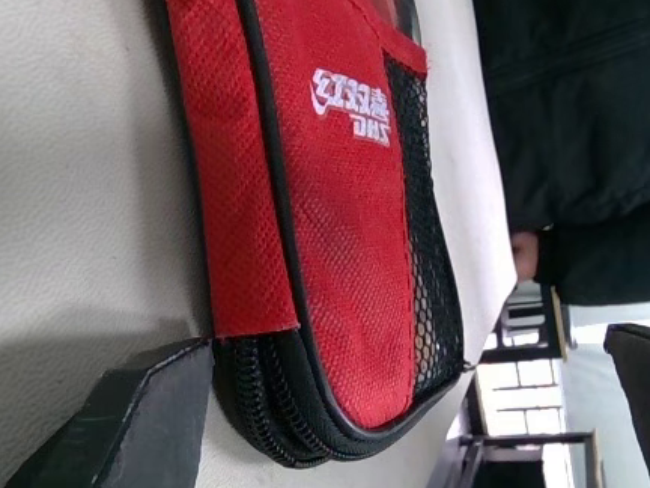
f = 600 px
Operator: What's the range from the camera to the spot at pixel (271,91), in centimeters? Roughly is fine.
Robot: 12
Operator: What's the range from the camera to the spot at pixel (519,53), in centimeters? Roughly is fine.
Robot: 68
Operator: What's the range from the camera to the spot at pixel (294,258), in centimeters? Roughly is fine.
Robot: 11
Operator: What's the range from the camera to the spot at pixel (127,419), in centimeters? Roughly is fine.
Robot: 7
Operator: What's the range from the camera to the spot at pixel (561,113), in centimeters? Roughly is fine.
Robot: 69
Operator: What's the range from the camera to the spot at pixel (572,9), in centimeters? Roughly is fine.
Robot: 65
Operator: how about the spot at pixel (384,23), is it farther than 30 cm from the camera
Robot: No
